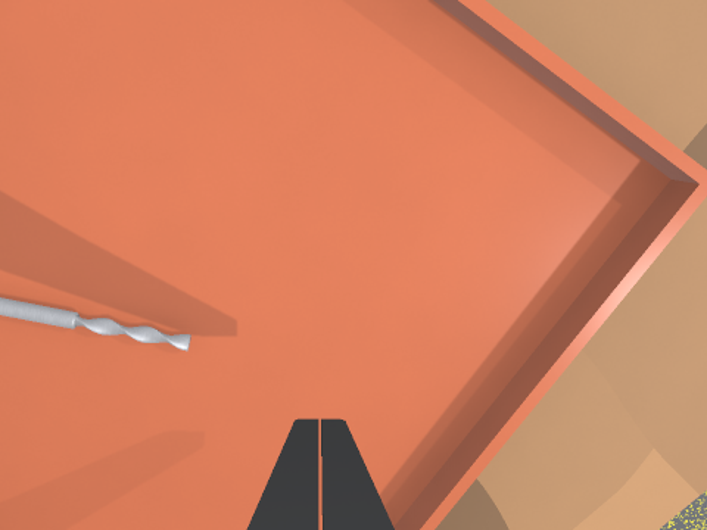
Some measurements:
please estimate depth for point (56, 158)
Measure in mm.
around 151 mm
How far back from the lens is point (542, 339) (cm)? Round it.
around 17 cm
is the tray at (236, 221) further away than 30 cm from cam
nope
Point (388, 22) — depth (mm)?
around 149 mm
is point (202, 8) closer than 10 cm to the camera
nope
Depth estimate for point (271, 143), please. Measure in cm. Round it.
around 15 cm
